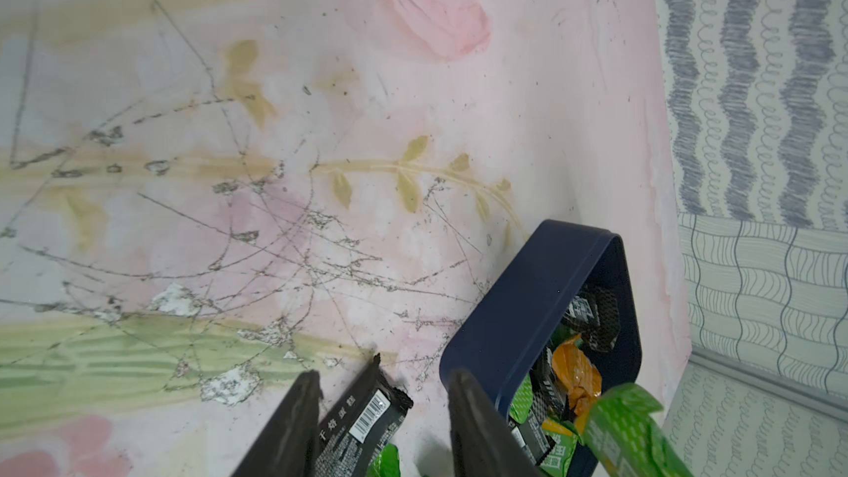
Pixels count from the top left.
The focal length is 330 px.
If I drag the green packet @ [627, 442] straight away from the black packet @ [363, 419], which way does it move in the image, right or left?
right

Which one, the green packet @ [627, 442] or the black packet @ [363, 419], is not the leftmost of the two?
the green packet

